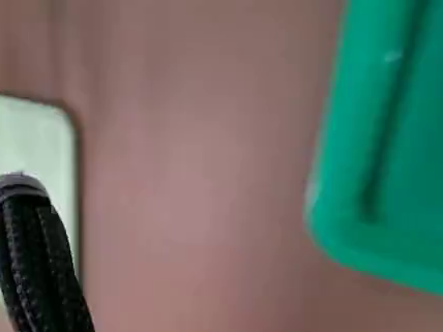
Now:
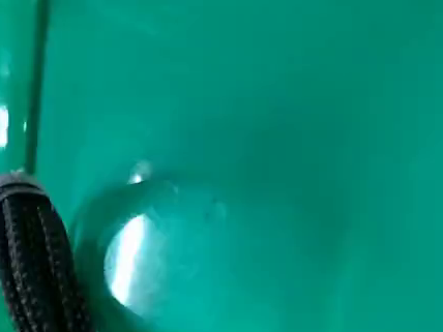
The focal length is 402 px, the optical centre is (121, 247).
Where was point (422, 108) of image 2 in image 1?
out of view
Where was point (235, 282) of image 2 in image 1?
out of view
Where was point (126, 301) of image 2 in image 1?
out of view
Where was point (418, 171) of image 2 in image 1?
out of view
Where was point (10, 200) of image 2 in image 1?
moved
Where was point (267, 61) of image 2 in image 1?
out of view
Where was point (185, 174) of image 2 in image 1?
out of view
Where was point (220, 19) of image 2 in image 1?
out of view
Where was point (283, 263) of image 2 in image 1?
out of view
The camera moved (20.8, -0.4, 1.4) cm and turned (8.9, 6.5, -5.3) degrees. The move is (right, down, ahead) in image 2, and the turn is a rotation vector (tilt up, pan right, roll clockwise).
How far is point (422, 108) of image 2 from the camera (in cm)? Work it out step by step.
Same point in image 1: out of view, so can't triangulate
Depth ≈ 12.6 cm
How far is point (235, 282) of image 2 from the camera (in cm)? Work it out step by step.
Same point in image 1: out of view, so can't triangulate
Depth ≈ 17.5 cm
